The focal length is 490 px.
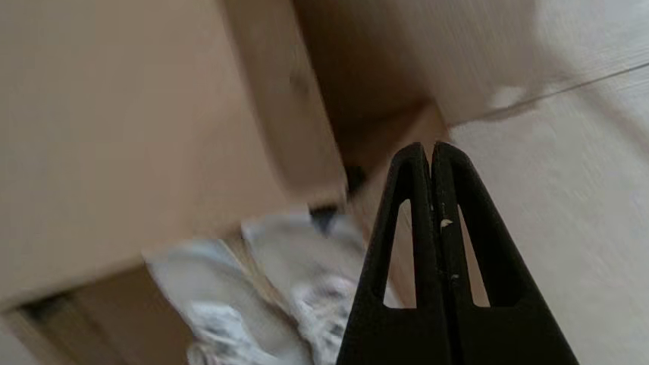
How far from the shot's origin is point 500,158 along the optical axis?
29.8 cm

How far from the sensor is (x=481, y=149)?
30.2 centimetres

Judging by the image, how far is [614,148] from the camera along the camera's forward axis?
0.861ft

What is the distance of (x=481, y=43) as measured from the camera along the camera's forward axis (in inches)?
10.58

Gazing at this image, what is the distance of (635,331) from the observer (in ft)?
1.03

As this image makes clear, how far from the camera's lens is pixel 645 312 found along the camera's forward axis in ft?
1.00

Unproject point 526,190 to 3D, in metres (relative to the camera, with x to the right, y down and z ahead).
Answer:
(0.130, 0.005, 0.301)

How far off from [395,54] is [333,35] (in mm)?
43

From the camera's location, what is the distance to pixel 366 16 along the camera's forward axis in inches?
11.56

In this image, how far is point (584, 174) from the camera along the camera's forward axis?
10.94 inches

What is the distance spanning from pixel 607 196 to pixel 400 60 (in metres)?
0.15

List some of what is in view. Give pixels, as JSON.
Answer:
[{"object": "shoes", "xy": [258, 309]}]

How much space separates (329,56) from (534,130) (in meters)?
0.14

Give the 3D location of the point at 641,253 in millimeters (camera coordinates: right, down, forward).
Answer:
(200, 45, 285)
